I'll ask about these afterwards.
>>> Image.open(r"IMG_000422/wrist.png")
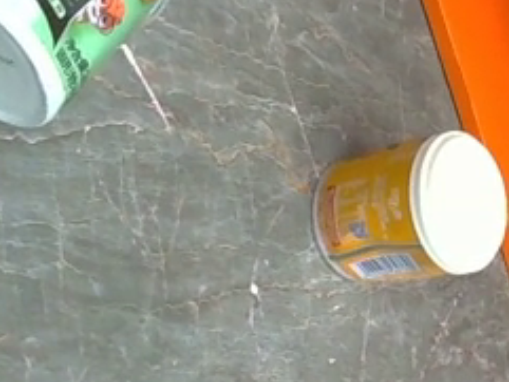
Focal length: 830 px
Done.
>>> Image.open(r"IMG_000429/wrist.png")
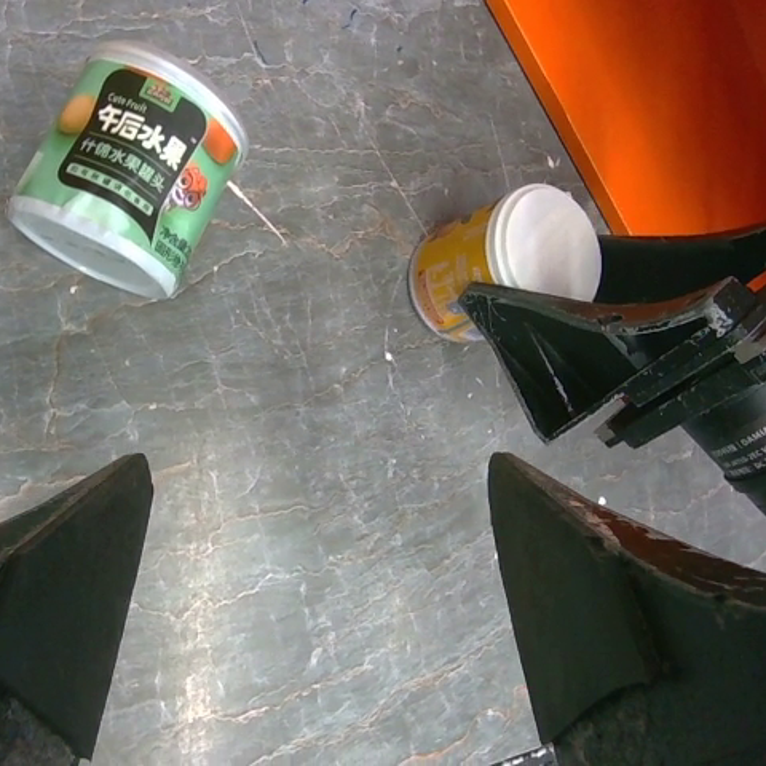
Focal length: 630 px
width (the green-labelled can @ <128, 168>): 59 millimeters
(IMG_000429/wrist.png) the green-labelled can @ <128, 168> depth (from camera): 205 millimeters
